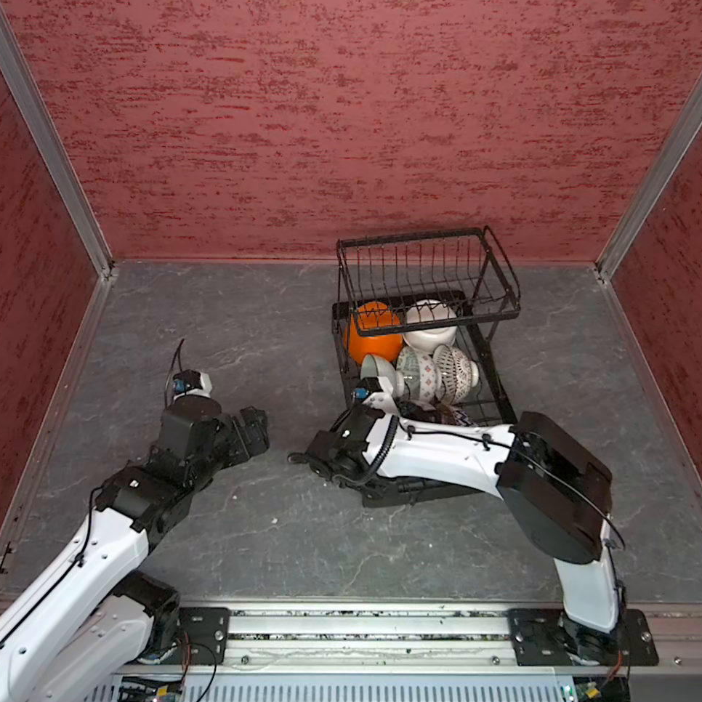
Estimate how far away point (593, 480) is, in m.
0.519
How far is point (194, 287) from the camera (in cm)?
119.5
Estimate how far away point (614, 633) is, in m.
0.626
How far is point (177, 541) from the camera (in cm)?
83.7
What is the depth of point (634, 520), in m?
0.870
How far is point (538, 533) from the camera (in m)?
0.526
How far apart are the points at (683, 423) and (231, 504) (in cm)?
86.4
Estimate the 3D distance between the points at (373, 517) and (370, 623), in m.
0.153
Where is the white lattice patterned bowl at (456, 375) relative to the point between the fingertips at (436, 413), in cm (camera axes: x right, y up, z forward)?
4.7, 5.5, 6.5
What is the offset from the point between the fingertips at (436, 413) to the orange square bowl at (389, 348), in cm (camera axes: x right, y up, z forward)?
-5.9, 9.6, 15.0
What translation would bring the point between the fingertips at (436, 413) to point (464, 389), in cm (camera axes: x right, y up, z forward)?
6.4, 2.9, 7.1
